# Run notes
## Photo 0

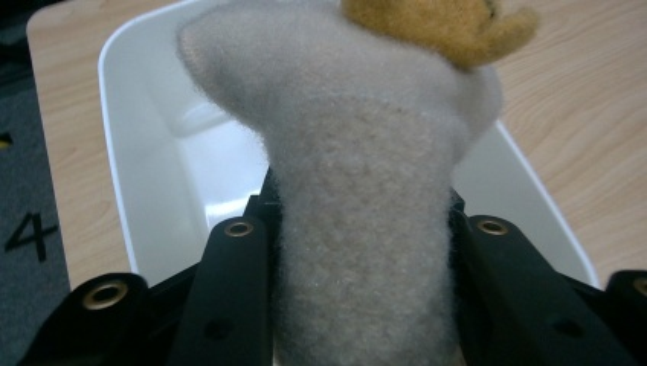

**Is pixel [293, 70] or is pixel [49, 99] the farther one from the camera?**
pixel [49, 99]

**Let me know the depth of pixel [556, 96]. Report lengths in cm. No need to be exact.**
approx. 31 cm

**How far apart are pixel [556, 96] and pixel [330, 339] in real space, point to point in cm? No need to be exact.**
approx. 34 cm

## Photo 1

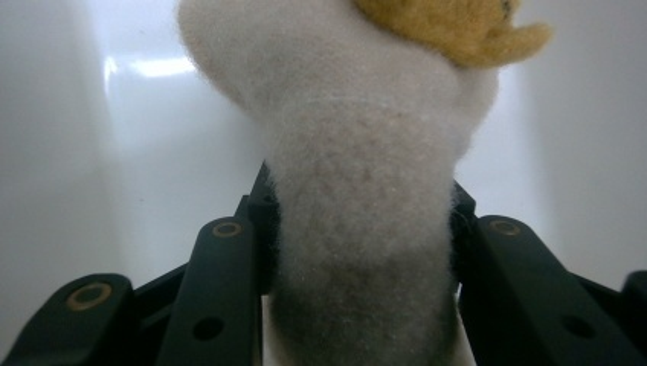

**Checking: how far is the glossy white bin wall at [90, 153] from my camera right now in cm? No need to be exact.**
approx. 17 cm

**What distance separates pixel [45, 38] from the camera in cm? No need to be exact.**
approx. 16 cm

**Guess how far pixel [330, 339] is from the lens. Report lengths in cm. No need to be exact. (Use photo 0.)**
approx. 7 cm

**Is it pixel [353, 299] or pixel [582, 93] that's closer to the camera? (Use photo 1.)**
pixel [353, 299]

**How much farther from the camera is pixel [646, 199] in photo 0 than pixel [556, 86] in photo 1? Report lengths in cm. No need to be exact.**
7 cm

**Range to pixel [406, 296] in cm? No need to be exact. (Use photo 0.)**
approx. 7 cm

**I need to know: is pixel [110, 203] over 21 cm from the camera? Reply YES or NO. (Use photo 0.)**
YES

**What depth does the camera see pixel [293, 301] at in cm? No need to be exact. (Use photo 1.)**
approx. 7 cm

